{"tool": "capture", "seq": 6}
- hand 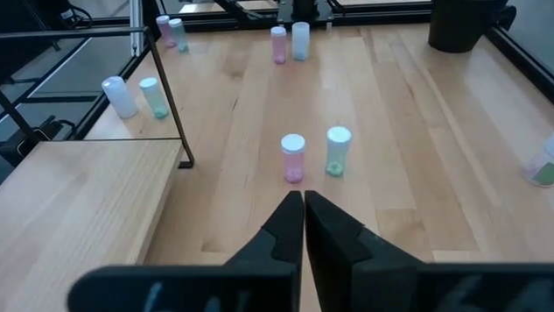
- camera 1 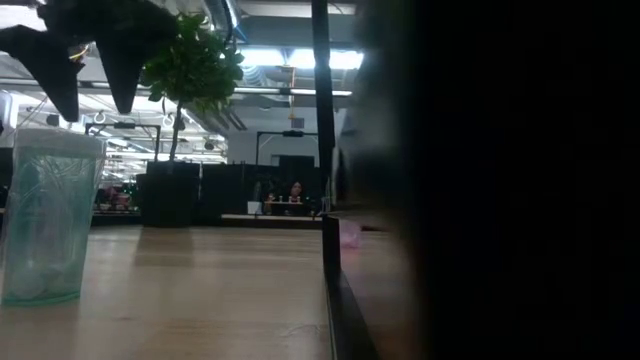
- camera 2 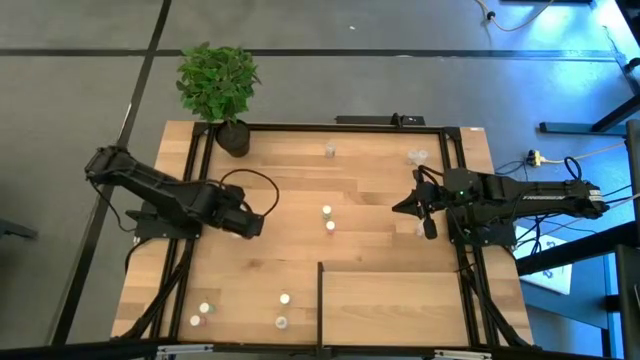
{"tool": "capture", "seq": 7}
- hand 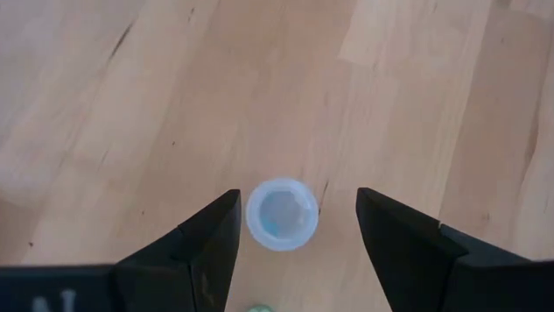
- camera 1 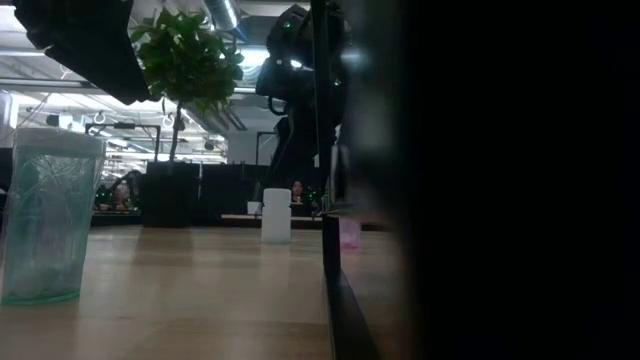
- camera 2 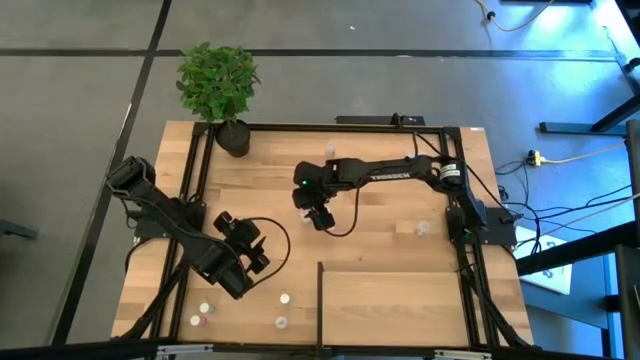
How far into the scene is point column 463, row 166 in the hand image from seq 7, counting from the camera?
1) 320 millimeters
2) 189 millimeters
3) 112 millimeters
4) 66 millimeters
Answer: 2) 189 millimeters
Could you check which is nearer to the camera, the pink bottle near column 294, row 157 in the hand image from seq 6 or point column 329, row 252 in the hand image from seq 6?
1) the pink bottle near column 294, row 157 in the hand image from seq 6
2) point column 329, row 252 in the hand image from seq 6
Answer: 2) point column 329, row 252 in the hand image from seq 6
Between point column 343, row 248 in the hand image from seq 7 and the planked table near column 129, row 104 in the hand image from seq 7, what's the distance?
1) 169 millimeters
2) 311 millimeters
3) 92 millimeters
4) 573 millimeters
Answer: 1) 169 millimeters
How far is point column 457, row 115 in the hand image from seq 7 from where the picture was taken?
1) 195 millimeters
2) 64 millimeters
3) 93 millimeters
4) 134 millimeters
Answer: 1) 195 millimeters
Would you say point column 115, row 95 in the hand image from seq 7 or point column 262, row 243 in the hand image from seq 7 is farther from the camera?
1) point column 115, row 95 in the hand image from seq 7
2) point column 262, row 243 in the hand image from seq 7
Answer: 1) point column 115, row 95 in the hand image from seq 7
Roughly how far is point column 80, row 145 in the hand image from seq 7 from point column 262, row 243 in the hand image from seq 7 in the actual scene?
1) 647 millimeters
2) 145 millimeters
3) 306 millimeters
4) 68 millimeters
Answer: 2) 145 millimeters
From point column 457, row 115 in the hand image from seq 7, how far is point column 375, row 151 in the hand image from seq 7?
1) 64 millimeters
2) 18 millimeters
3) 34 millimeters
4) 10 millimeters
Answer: 1) 64 millimeters
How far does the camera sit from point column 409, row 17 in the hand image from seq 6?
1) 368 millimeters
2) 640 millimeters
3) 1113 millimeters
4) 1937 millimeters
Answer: 2) 640 millimeters
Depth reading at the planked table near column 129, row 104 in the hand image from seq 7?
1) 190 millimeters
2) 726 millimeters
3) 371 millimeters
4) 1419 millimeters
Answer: 1) 190 millimeters
